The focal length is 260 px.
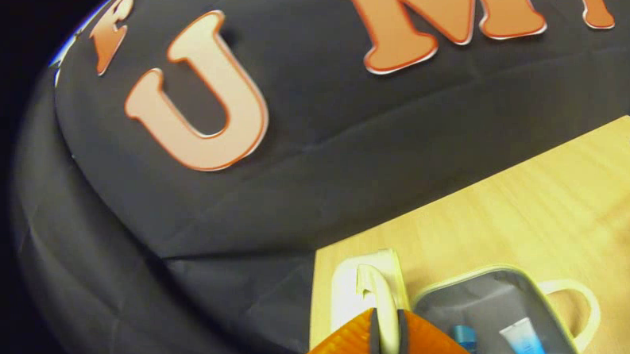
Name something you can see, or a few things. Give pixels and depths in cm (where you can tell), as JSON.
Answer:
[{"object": "suitcase", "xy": [498, 294], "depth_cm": 22.4}, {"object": "tube", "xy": [527, 348]}]

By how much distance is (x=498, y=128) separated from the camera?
38.3 cm

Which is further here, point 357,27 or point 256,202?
point 256,202

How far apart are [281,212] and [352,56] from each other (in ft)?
1.305

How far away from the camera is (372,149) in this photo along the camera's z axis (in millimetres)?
455

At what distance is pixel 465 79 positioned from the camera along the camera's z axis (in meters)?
0.338

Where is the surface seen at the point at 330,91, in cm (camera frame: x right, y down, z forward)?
(1.6, -15.2, 38.1)

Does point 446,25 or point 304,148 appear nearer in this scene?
point 446,25

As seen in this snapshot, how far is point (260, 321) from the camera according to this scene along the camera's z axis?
2.359 ft

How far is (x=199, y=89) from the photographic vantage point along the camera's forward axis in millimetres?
381

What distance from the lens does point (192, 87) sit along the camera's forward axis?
37.9cm

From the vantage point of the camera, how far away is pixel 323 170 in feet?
1.618

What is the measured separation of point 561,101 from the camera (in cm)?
27.0

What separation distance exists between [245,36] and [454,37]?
1.020 feet

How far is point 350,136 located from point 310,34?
0.689 ft

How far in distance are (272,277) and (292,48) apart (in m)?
0.697

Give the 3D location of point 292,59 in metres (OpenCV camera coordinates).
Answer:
(-0.046, -0.200, 0.350)
